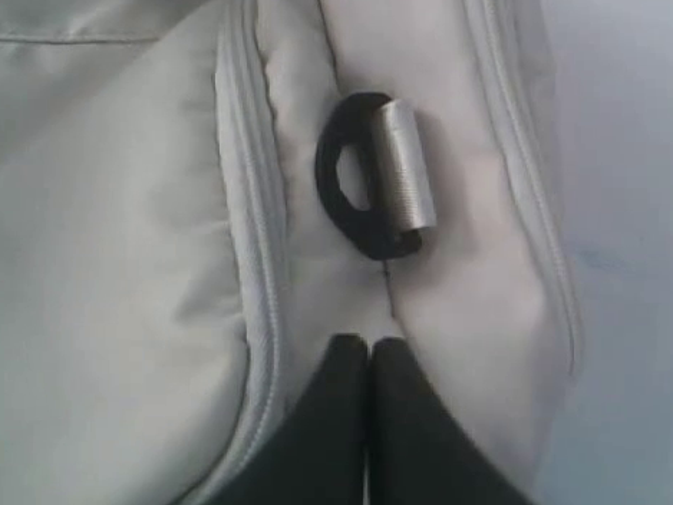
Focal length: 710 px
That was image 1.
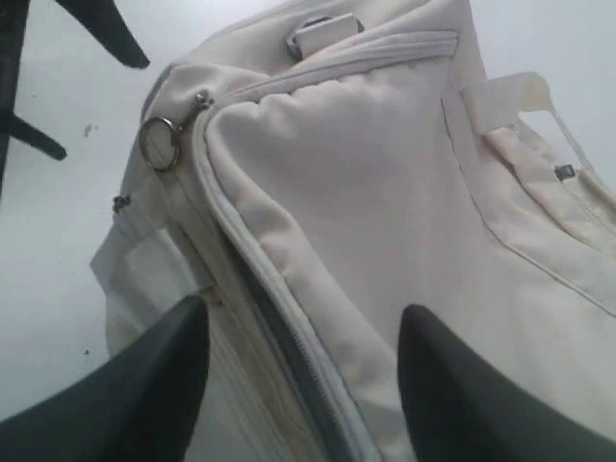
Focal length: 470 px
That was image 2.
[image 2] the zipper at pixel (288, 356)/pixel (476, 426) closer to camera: pixel (476, 426)
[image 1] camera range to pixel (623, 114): 358 mm
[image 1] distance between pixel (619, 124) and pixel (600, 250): 67 mm
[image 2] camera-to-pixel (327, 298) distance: 189 mm
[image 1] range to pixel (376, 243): 185 mm
